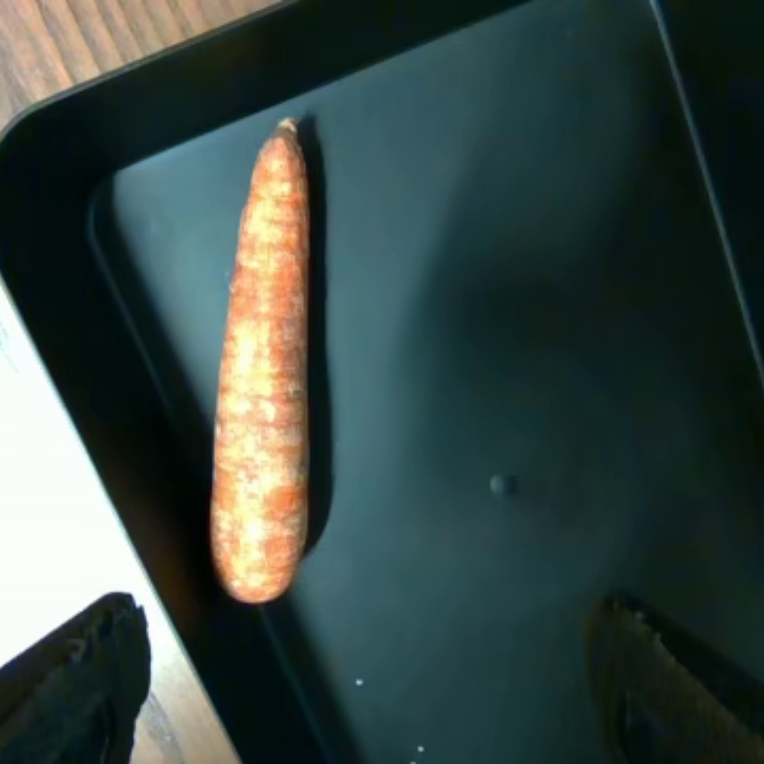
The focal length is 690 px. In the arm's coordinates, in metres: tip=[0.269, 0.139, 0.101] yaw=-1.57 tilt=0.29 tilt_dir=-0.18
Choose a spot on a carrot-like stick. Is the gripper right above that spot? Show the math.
Carrot-like stick: pixel (257, 512)
Where the gripper would land: (336, 434)
Error right in the image ≈ -0.022 m
Error up in the image ≈ -0.015 m
Image right, in the arm's axes = (cos(yaw), sin(yaw)) = (cos(-1.57), sin(-1.57)) = (0.001, -1.000)
Image up, in the arm's axes = (-sin(yaw), cos(yaw)) = (1.000, 0.001)
Move = error right × image right + error up × image up = -0.022 × (0.001, -1.000) + (-0.015) × (1.000, 0.001) = (-0.015, 0.022) m
Goal = tip + move = (0.269, 0.139) + (-0.015, 0.022) = (0.254, 0.161) m
Length of the move = √((-0.015)² + 0.022²) = 0.027 m
Lined up (within 0.02 m)? 0.027 ≥ 0.02, so no
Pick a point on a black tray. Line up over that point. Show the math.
Black tray: pixel (535, 357)
Where the gripper would land: (336, 434)
Error right in the image ≈ 0.058 m
Error up in the image ≈ 0.023 m
Image right, in the arm's axes = (cos(yaw), sin(yaw)) = (cos(-1.57), sin(-1.57)) = (0.001, -1.000)
Image up, in the arm's axes = (-sin(yaw), cos(yaw)) = (1.000, 0.001)
Move = error right × image right + error up × image up = 0.058 × (0.001, -1.000) + 0.023 × (1.000, 0.001) = (0.023, -0.058) m
Goal = tip + move = (0.269, 0.139) + (0.023, -0.058) = (0.292, 0.081) m
Length of the move = √(0.023² + (-0.058)²) = 0.062 m
Lined up already (within 0.02 m)? 0.062 ≥ 0.02, so no
